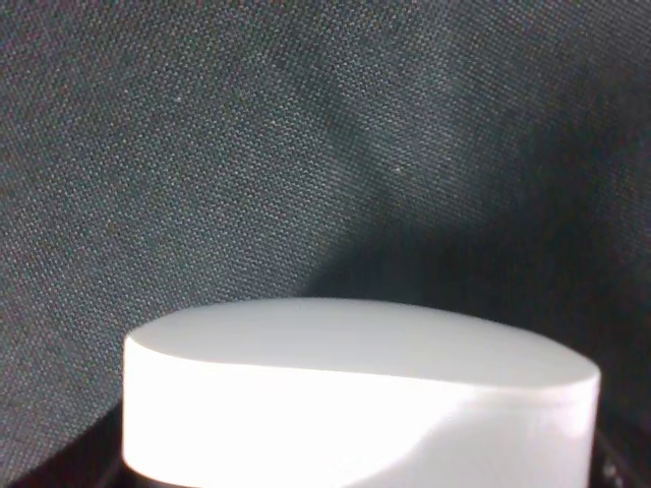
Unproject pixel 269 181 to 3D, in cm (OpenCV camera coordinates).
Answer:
(-1.9, -2.1, 21.7)

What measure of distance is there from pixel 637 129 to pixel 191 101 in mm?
160

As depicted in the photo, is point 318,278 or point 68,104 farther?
point 318,278

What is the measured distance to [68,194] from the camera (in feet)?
0.69

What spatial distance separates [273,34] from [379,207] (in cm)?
7.0

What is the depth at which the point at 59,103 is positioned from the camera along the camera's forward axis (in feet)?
0.66

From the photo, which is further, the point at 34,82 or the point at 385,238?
the point at 385,238

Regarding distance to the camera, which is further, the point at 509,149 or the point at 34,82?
the point at 509,149

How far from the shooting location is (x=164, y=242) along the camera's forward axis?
0.702 ft

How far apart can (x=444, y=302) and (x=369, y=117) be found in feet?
0.24

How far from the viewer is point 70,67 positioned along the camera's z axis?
19.8 cm

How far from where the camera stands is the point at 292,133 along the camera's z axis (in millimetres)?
214

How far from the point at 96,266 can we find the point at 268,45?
0.313 ft

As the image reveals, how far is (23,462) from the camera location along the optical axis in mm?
220

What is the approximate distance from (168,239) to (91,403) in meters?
0.07

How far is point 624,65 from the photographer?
8.84 inches

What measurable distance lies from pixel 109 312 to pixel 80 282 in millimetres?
14

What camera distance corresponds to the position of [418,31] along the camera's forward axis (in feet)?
0.69

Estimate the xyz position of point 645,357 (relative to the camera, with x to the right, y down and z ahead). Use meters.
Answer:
(0.126, 0.046, 0.245)

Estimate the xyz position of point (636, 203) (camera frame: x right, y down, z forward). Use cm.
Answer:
(11.6, -1.4, 23.3)

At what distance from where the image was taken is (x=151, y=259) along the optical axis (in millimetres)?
214
